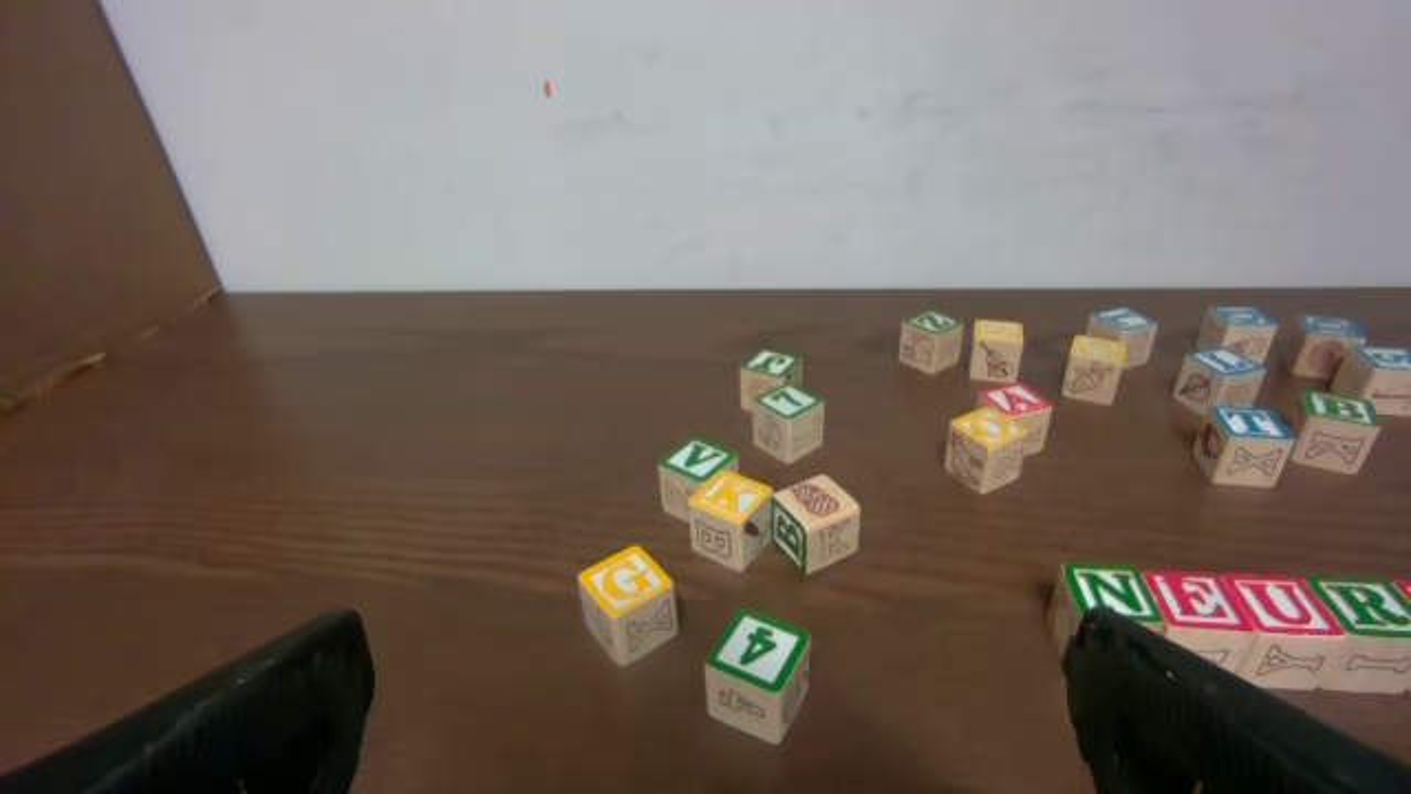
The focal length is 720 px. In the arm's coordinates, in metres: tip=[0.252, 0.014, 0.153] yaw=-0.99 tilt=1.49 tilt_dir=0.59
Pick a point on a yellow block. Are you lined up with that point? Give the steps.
Yellow block: at (625, 581)
Where the gripper would land if lowered straight down: below the picture
Error right in the picture ≈ -0.039 m
Error up in the picture ≈ 0.148 m
Picture right, in the arm's axes = (cos(yaw), sin(yaw)) = (cos(-0.99), sin(-0.99)) = (0.549, -0.836)
Picture up, in the arm's axes = (-sin(yaw), cos(yaw)) = (0.836, 0.549)
Move = error right × picture right + error up × picture up = -0.039 × (0.549, -0.836) + 0.148 × (0.836, 0.549) = (0.102, 0.114) m
Goal = tip + move = (0.252, 0.014) + (0.102, 0.114) = (0.354, 0.128) m
Length of the move = √(0.102² + 0.114²) = 0.153 m
Lined up (within 0.02 m)? 0.153 ≥ 0.02, so no
